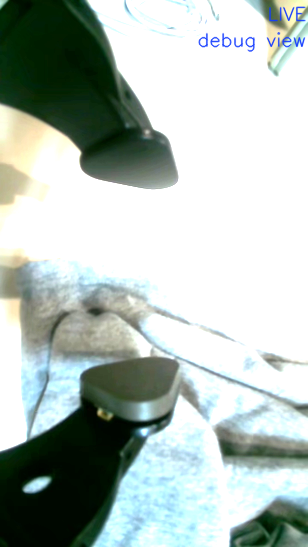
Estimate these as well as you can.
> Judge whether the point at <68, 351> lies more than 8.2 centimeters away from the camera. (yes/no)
Yes
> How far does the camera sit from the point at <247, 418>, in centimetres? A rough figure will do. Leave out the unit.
17
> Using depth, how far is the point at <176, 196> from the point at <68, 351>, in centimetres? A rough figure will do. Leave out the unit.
17
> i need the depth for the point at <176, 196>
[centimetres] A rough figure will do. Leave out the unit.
22
